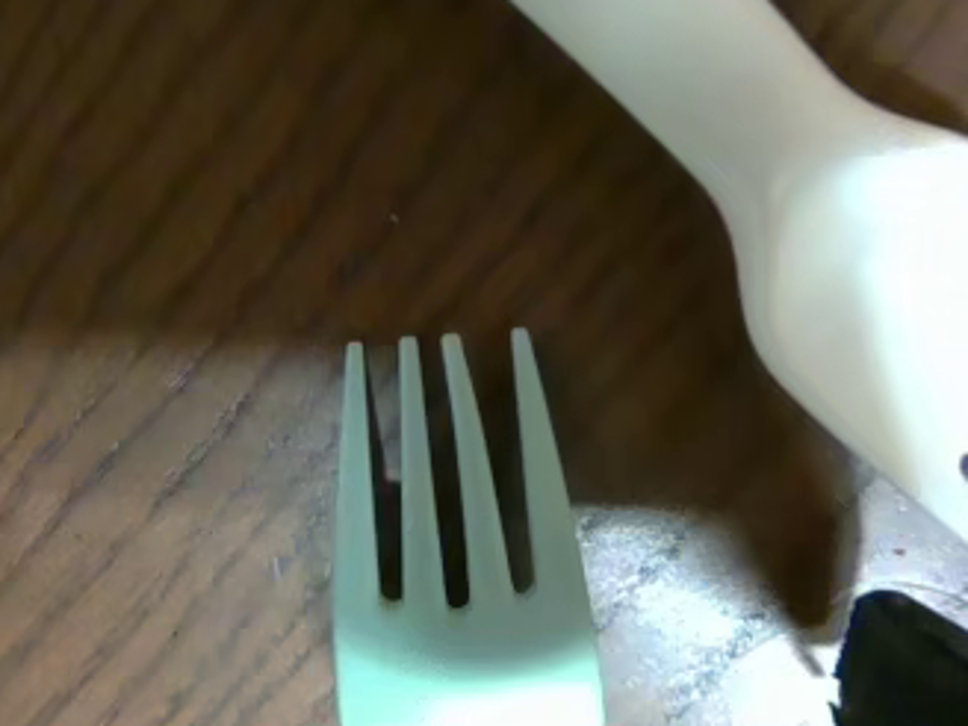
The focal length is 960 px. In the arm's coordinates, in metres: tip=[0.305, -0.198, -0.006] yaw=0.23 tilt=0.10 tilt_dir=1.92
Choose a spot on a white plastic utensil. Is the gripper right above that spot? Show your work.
White plastic utensil: pixel (937, 308)
Going straight down, the gripper lands at: (390, 657)
Gap right in the picture ≈ 0.049 m
Gap up in the picture ≈ 0.037 m
Picture right, in the arm's axes = (cos(yaw), sin(yaw)) = (cos(0.23), sin(0.23)) = (0.974, 0.228)
Picture up, in the arm's axes = (-sin(yaw), cos(yaw)) = (-0.228, 0.974)
Move = gap right × picture right + gap up × picture up = 0.049 × (0.974, 0.228) + 0.037 × (-0.228, 0.974) = (0.039, 0.047) m
Target = tip + move = (0.305, -0.198) + (0.039, 0.047) = (0.344, -0.151) m
Length of the move = √(0.039² + 0.047²) = 0.061 m
Lined up (within 0.02 m)? 0.061 ≥ 0.02, so no
